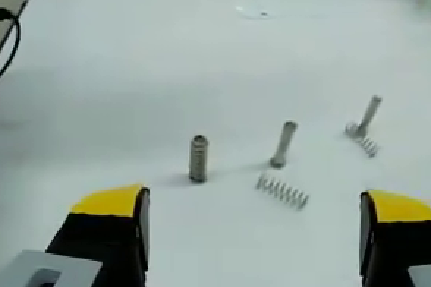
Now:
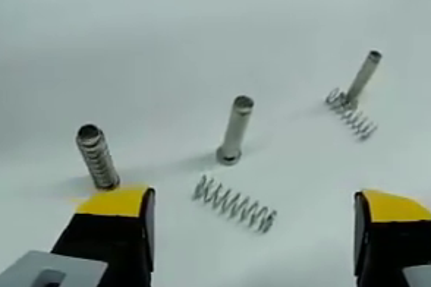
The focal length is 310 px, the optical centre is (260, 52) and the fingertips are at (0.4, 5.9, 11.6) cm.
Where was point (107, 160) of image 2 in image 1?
[205, 159]
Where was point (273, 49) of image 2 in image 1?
[308, 93]
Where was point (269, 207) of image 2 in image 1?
[304, 192]
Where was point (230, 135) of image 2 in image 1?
[280, 148]
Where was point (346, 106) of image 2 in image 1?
[358, 134]
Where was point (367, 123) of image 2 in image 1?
[372, 145]
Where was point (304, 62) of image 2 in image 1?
[330, 103]
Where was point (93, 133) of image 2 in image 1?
[201, 140]
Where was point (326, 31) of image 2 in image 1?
[348, 80]
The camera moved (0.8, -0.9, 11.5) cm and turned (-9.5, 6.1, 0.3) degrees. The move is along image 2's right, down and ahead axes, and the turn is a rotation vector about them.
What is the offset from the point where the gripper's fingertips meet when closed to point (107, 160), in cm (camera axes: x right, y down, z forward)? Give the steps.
Match in image 1: (205, 159)
Lens distortion: too large to triangulate
Depth ≈ 14.9 cm
Right of the camera ≈ -8.4 cm
Down from the camera ≈ 6.0 cm
Offset = (right, down, depth) − fingertips = (-8.4, 6.0, 14.9) − (0.4, 5.9, 11.6) = (-8.8, 0.1, 3.3) cm
Between the fingers? no
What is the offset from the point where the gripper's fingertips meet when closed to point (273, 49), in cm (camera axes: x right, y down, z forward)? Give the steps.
Match in image 1: (308, 93)
Lens distortion: small
With the camera's turn undone = (308, 93) rotated by (9.5, -6.1, -0.3) degrees = (274, 41)
Shift in y = 41 − 49 = -8 px, too small to triangulate
Depth ≈ 30.8 cm
Right of the camera = (x − centre x) × depth ÷ focal length = (273 − 260) × 30.8 ÷ 310 = 1.3 cm
Down from the camera = (y − centre y) × depth ÷ focal length = (49 − 52) × 30.8 ÷ 310 = -0.3 cm
Offset = (right, down, depth) − fingertips = (1.3, -0.3, 30.8) − (0.4, 5.9, 11.6) = (0.9, -6.2, 19.2) cm
Between the fingers? no
